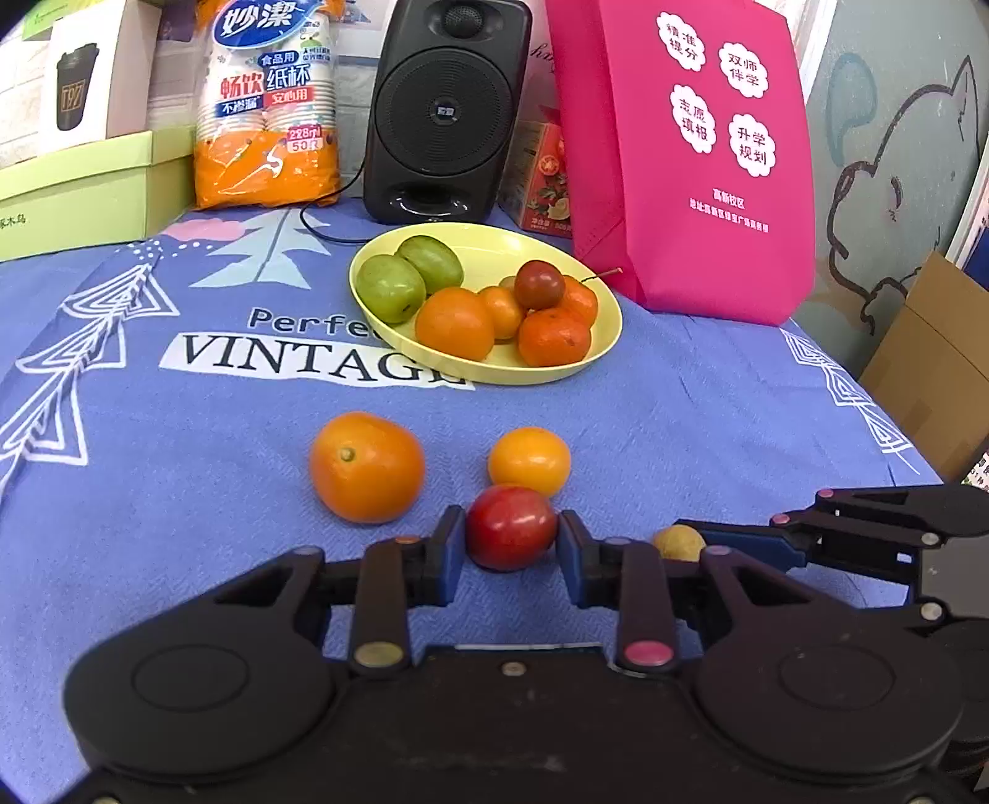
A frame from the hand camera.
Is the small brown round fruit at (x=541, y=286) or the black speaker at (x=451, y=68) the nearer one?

The closer one is the small brown round fruit.

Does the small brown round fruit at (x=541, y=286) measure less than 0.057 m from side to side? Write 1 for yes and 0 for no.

1

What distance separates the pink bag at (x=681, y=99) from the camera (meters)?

The camera is 0.334 m from the pink bag at (x=681, y=99).

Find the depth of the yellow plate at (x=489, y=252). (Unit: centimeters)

Close to 36.0 cm.

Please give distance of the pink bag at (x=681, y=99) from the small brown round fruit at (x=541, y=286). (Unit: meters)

My estimate is 0.267 m.

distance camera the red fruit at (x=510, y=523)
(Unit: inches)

The depth is 5.5 in.

